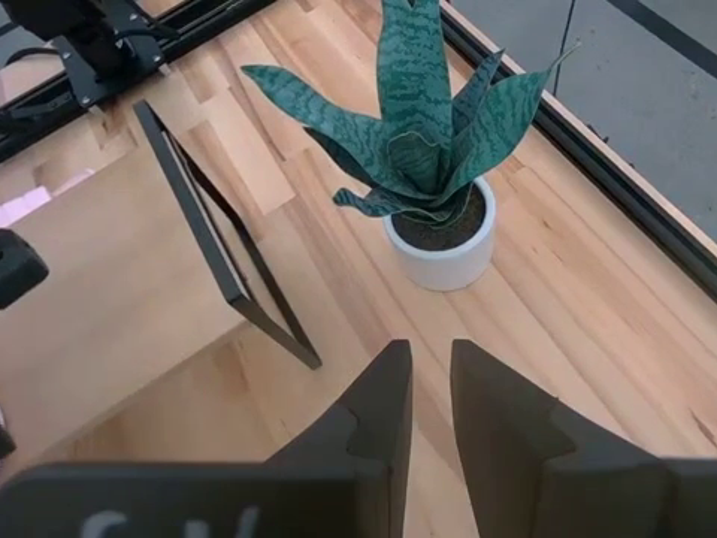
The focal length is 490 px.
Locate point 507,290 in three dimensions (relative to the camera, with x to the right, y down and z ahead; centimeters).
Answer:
(13.9, 2.0, 44.4)

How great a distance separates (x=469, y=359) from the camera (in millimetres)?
93

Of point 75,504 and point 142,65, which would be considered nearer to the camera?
point 75,504

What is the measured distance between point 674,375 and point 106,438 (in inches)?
20.45

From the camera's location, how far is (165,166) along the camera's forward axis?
0.359m

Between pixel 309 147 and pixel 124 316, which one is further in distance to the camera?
pixel 309 147

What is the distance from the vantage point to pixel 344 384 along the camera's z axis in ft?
1.467

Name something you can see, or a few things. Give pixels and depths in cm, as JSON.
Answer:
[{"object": "shelf", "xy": [111, 323], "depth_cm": 35.3}]

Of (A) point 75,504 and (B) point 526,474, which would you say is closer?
(A) point 75,504

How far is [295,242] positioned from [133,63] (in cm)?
37.2

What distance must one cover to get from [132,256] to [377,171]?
195 mm

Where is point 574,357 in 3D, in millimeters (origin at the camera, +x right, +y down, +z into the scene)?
(187, 77, 406)

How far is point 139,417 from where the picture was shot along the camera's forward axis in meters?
0.483

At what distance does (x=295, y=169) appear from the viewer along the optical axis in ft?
1.845

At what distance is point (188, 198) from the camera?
0.344 meters

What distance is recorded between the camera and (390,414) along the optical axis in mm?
69

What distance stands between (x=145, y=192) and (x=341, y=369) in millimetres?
225

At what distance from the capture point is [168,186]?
39.2 centimetres
